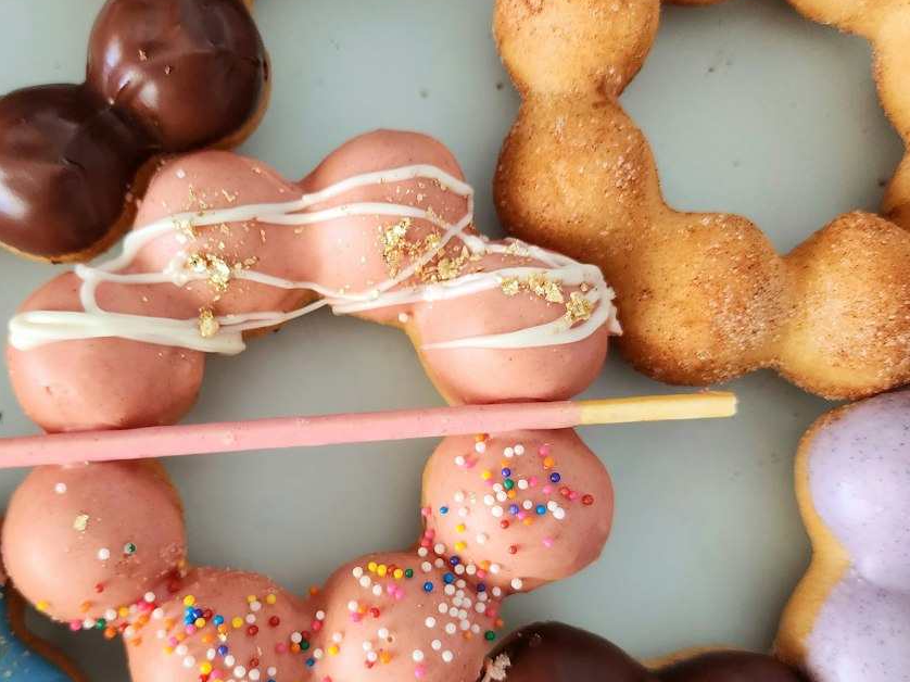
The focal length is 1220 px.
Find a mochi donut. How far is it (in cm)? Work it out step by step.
Location: (237, 292)
Edges: (128, 657), (476, 231)
Apparent size = √((476 − 128)² + (657 − 231)²) = 550 px
True size ≈ 8.8 cm
Depth = focal length × true size ÷ apparent size = 1220 × 8.8 ÷ 550 = 19.5 cm
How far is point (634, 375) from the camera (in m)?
0.223
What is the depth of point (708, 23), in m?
0.234
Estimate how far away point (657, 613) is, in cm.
22.5
